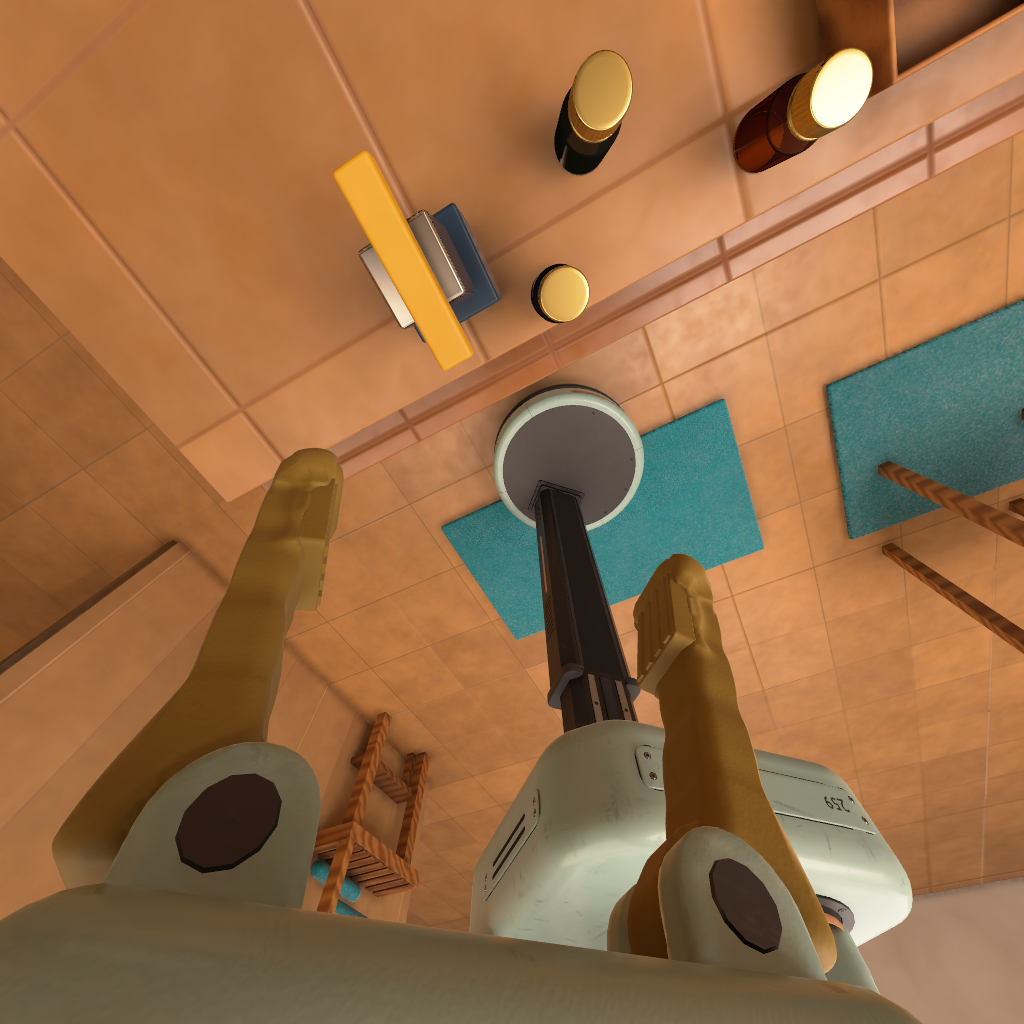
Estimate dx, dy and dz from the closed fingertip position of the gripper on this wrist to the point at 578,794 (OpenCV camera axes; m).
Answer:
(0.045, 0.168, 0.126)

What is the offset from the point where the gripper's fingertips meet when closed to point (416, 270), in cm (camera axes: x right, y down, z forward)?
(-3.5, -10.7, 3.2)

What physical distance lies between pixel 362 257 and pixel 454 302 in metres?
0.043

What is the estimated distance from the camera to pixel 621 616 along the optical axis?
5.474ft

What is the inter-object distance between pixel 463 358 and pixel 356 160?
7.7 centimetres

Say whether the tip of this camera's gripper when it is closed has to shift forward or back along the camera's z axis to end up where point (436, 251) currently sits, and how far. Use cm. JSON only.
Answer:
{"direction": "forward", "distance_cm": 3.6}

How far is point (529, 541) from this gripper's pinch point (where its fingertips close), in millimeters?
1349

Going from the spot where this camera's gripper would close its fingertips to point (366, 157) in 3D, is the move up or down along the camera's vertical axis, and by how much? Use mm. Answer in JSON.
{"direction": "up", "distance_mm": 138}

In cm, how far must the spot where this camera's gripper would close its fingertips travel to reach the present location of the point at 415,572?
150.0

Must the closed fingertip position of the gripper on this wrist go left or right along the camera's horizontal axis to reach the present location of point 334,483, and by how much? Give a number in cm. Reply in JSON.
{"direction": "left", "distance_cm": 4.5}

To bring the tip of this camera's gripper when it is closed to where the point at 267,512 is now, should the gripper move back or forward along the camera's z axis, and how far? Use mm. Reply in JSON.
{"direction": "back", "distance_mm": 40}

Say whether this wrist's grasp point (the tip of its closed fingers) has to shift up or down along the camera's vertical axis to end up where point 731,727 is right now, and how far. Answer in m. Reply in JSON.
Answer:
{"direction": "down", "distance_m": 0.034}

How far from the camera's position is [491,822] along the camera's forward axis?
7.871ft

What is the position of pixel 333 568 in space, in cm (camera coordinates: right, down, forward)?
(-67.3, 21.3, 156.8)

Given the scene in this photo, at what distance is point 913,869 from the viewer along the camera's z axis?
8.610ft

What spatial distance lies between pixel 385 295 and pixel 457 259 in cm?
4.5

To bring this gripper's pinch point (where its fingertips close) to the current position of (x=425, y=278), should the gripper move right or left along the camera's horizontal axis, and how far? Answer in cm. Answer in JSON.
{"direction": "left", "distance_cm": 3.2}

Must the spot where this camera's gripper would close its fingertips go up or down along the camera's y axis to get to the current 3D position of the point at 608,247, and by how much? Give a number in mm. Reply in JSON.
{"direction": "up", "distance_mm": 193}

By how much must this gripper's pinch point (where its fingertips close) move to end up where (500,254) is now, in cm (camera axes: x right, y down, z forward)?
(-0.5, -19.0, 15.6)

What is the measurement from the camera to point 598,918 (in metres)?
0.277
